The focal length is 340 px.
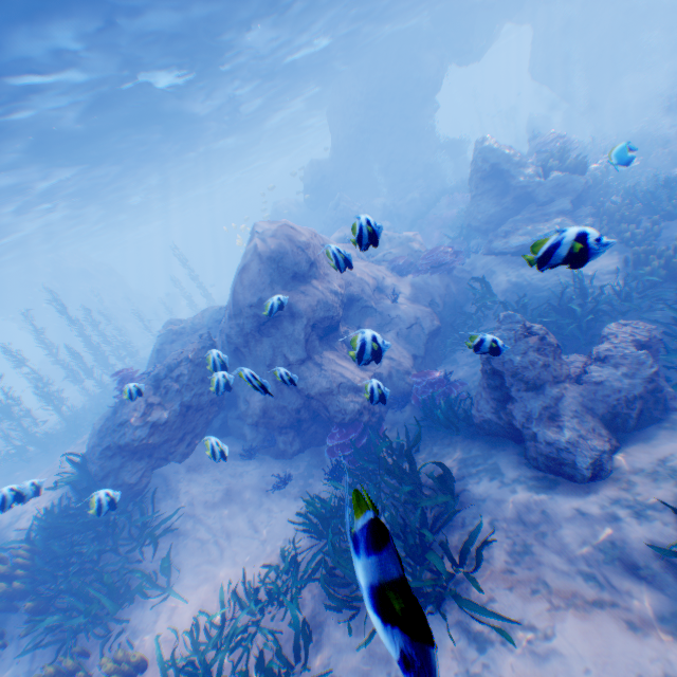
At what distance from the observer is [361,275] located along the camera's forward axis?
11609 millimetres

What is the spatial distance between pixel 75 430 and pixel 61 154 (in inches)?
570

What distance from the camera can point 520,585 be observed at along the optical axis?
14.4 ft

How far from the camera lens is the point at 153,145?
2162 cm

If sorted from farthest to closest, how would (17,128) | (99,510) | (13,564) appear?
(17,128) → (13,564) → (99,510)

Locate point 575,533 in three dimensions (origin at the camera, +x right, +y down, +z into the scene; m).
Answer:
(3.24, 2.66, 4.62)

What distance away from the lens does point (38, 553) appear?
26.8 feet

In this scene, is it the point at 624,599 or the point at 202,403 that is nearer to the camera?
the point at 624,599

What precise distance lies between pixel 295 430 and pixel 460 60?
34.0 metres

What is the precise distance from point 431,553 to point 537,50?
1585 inches

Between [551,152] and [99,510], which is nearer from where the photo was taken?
[99,510]

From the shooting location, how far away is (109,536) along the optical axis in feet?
26.2

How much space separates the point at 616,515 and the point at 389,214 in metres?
25.6

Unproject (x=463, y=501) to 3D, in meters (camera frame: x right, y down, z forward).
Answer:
(2.16, 2.82, 5.84)

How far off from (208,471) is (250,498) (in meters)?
1.59

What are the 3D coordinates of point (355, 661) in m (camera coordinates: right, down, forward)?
(0.24, 4.48, 4.69)

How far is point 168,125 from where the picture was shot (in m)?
19.8

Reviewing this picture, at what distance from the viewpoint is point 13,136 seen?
13.5 metres

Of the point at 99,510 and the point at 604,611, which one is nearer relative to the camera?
the point at 604,611

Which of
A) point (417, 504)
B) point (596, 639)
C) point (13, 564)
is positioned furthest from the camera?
point (13, 564)

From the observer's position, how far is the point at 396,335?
35.0 ft

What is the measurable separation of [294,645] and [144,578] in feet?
11.4

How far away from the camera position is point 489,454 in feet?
21.3
